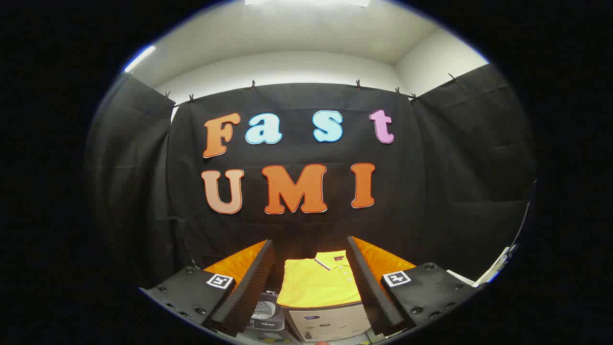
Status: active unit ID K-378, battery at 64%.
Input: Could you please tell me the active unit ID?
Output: It's K-378.
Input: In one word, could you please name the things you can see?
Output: Letters, shirt, curtain, gripper, box
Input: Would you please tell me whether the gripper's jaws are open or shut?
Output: They are open.
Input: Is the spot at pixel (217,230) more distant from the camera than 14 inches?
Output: Yep
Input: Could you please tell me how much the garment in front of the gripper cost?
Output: I'm sorry, but I can't tell its price from the photo.
